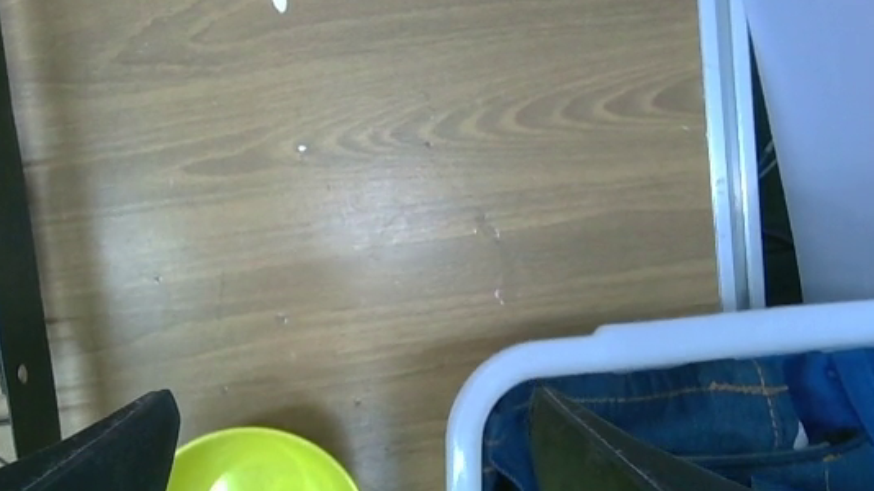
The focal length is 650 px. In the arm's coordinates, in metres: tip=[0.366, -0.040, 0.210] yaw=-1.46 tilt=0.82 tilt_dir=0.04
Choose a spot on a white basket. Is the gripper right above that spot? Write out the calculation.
White basket: pixel (593, 347)
Going straight down, the gripper lands at: (335, 338)
Error right in the picture: about 0.097 m
Error up in the picture: about 0.003 m
Picture right, in the arm's axes = (cos(yaw), sin(yaw)) = (cos(-1.46), sin(-1.46)) = (0.111, -0.994)
Picture up, in the arm's axes = (-sin(yaw), cos(yaw)) = (0.994, 0.111)
Move = error right * picture right + error up * picture up = 0.097 * (0.111, -0.994) + 0.003 * (0.994, 0.111) = (0.014, -0.096) m
Goal = tip + move = (0.366, -0.040) + (0.014, -0.096) = (0.380, -0.136) m
Length of the move = sqrt(0.014^2 + (-0.096)^2) = 0.097 m
Lined up (within 0.02 m)? 0.097 >= 0.02, so no
